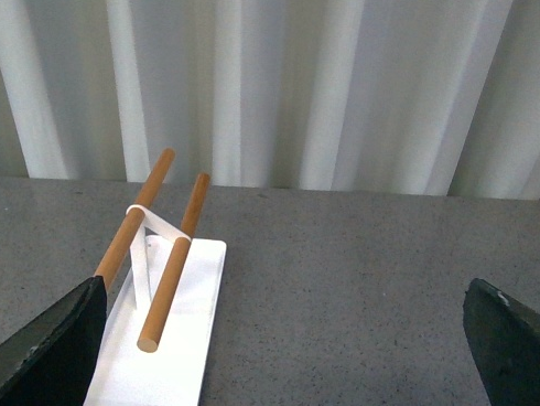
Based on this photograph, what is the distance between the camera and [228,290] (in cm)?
50.0

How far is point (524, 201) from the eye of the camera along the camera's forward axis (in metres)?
0.737

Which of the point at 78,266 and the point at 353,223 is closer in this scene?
the point at 78,266

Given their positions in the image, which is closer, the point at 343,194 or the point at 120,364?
the point at 120,364

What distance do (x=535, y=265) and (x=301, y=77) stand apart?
1.300 feet

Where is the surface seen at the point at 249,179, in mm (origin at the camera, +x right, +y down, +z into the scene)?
(-33, -37, 698)

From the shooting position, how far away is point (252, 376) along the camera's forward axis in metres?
0.403

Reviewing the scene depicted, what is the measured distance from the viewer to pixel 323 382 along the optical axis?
40.5 centimetres

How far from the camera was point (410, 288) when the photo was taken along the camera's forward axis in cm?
52.7

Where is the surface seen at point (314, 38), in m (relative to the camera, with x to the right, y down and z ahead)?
(0.059, -0.221, 0.595)

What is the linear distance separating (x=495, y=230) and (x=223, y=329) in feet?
1.428

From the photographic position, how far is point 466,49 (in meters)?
0.589

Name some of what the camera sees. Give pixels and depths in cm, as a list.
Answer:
- whole rack (159, 373): 39.5 cm

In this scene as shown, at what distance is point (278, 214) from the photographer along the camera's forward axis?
0.645m

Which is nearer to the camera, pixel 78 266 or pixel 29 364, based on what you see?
pixel 29 364

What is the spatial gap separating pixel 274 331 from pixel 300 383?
0.210 ft

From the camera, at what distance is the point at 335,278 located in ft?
1.744

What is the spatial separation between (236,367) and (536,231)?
49.9 centimetres
